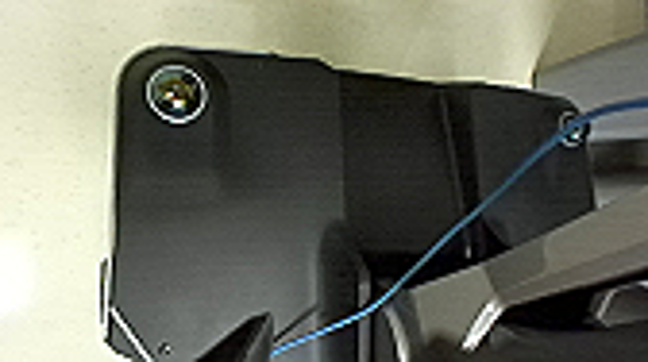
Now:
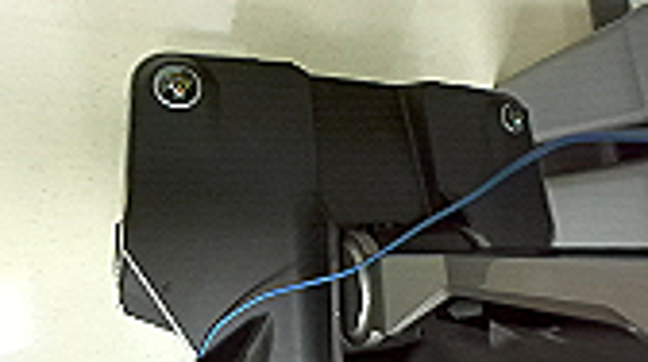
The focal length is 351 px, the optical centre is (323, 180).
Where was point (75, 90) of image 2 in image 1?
[56, 71]
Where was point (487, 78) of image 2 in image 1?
[526, 63]
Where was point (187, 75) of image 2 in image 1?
[189, 79]
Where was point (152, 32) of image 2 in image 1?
[146, 1]
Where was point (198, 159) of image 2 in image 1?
[201, 185]
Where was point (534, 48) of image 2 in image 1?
[579, 28]
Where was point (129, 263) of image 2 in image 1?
[117, 322]
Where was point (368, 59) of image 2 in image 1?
[395, 38]
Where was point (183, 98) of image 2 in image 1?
[183, 110]
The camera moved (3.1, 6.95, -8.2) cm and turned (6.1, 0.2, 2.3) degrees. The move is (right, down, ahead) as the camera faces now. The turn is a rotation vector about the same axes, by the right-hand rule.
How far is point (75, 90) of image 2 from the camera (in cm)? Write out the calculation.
Match in image 1: (56, 71)
Lens distortion: small
Without the rotation = (56, 71) rotated by (-6.1, -0.2, -2.3) degrees = (57, 121)
Shift in y = 121 − 90 = 31 px
Pixels from centre = 121 − 180 = -59 px
Depth = (focal length × move down − pixels from centre × move ahead) / shift = (351 × 6.95 − (-59) × (-8.2)) / 31 = (2439.45 − 483.8) / 31 = 1955.65 / 31 = 63.1 cm
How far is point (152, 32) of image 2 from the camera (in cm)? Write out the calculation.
Match in image 1: (146, 1)
Lens distortion: small
Without the rotation = (146, 1) rotated by (-6.1, -0.2, -2.3) degrees = (147, 52)
Shift in y = 52 − 32 = 20 px
Pixels from centre = 52 − 180 = -128 px
Depth = (focal length × move down − pixels from centre × move ahead) / shift = (351 × 6.95 − (-128) × (-8.2)) / 20 = (2439.45 − 1049.6) / 20 = 1389.85 / 20 = 69.5 cm
